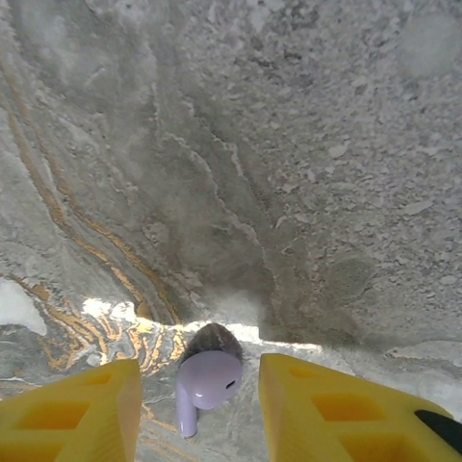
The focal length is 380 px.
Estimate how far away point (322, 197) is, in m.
0.09
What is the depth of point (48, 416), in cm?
7.1
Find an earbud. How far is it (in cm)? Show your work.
Location: (210, 374)
Edges: (180, 366), (218, 405)
Size in the image = sqrt((218 - 180)^2 + (405 - 366)^2) = 54 px
Real size ≈ 1.5 cm
Distance from the camera = focal length * real size / size in the image = 380 * 1.5 / 54 = 10.6 cm
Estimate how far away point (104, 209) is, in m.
0.10
